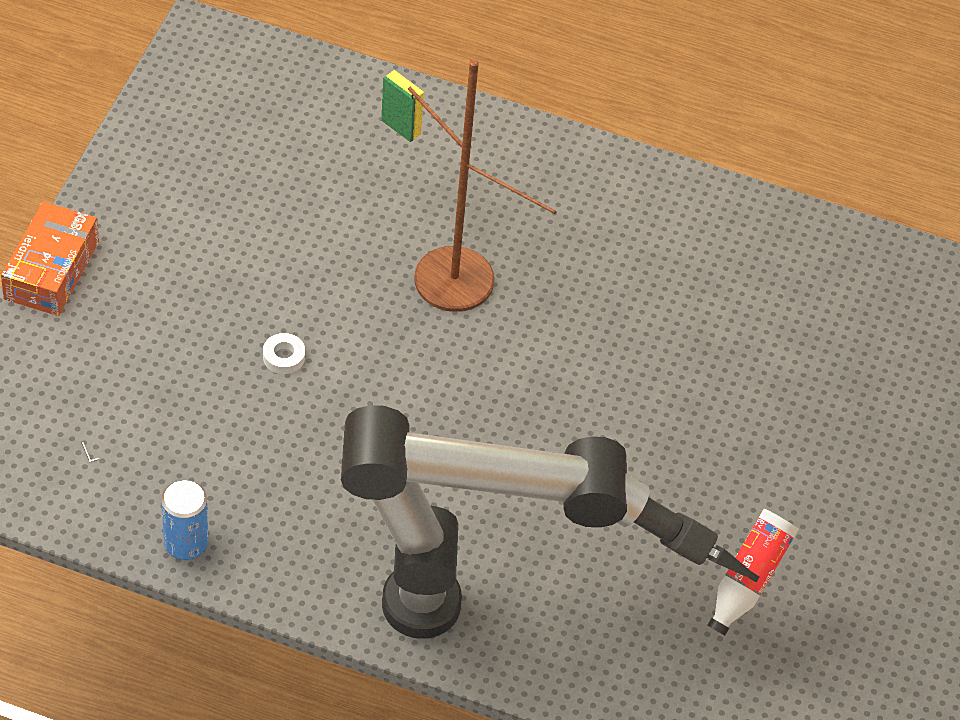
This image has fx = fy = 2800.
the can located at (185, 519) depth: 406 cm
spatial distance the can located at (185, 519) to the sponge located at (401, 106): 73 cm
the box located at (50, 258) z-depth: 439 cm
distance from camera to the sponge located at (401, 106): 429 cm
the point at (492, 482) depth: 386 cm
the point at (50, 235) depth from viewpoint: 442 cm
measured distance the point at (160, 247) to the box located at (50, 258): 19 cm
